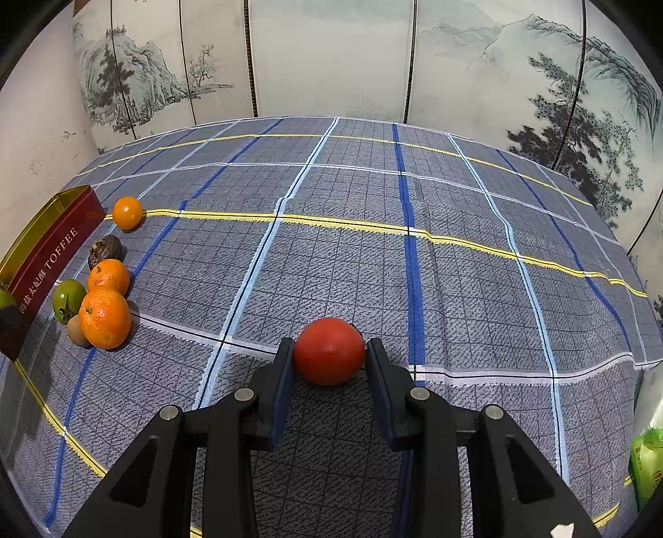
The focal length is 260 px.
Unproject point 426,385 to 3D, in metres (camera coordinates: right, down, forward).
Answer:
(0.049, 0.052, 0.114)

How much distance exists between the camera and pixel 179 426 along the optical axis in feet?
0.191

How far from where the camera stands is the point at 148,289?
0.153 meters

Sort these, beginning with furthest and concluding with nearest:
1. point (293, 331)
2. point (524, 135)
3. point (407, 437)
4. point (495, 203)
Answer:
point (524, 135)
point (495, 203)
point (293, 331)
point (407, 437)

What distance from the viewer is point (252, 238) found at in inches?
7.23

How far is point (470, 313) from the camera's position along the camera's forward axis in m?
0.140

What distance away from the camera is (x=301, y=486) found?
85mm

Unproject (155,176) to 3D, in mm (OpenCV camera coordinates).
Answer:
(-251, -152, 281)

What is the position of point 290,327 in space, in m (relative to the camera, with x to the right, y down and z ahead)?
(-0.021, 0.025, 0.138)

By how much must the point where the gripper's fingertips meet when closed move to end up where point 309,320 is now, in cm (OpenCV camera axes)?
(-1.2, -1.5, 1.1)

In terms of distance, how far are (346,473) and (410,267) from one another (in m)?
0.129

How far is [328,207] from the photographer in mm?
207

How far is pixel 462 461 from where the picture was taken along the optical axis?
9.1cm

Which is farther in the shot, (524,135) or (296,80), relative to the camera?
(296,80)

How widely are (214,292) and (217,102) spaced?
39.74 inches

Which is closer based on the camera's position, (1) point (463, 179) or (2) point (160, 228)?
(2) point (160, 228)

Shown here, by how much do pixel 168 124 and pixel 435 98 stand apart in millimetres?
1219

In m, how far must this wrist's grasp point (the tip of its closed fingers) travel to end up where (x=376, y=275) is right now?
0.059

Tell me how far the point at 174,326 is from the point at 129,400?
5.7 cm

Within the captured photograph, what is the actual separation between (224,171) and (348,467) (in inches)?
11.90

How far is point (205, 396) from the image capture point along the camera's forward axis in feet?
0.361

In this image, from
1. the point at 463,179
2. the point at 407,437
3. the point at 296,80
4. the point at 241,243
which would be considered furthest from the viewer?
the point at 296,80

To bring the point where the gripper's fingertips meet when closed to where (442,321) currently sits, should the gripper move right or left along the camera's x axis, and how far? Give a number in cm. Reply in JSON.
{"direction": "right", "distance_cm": 6.5}

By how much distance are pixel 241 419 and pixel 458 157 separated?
390mm

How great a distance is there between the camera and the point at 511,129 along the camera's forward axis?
1.602ft

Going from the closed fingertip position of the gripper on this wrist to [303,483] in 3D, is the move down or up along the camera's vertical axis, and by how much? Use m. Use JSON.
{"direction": "down", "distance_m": 0.053}
